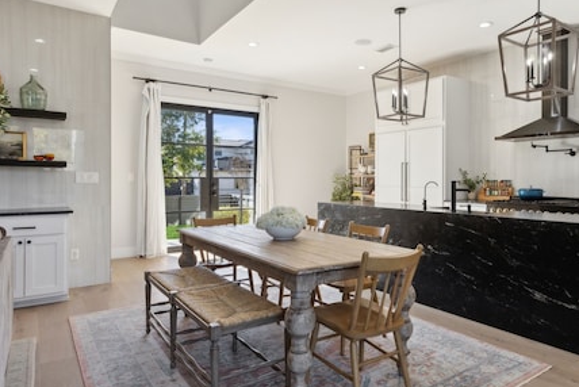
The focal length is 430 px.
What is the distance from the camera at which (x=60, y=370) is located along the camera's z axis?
273 centimetres

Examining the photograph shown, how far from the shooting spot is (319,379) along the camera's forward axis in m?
2.45

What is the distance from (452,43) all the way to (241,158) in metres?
3.73

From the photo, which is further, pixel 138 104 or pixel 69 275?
pixel 138 104

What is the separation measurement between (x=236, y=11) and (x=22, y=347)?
136 inches

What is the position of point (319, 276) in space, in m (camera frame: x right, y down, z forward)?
(0.16, 0.42, 2.14)

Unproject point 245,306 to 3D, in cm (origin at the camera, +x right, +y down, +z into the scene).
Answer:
(-23, 61, 236)

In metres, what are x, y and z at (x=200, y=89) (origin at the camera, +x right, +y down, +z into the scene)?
(-1.33, -1.59, 6.71)

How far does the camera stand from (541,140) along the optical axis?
4.88 m

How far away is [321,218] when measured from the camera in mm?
5041

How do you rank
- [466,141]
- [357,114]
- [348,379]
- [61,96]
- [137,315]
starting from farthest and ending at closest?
[357,114] > [466,141] > [61,96] > [137,315] > [348,379]

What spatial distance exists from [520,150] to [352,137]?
11.3ft

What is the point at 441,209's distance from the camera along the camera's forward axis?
3831mm

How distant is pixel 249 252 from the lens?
2.50 m

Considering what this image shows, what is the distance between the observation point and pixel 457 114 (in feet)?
18.3

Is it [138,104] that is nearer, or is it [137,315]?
[137,315]

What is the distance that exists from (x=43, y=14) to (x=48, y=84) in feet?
2.21

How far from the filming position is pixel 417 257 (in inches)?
78.6

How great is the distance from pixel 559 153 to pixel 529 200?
665 millimetres

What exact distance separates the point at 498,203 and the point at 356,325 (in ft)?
11.2

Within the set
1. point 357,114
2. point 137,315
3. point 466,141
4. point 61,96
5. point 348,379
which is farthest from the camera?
point 357,114

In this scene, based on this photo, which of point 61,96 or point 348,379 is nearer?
point 348,379

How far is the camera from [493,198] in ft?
16.4
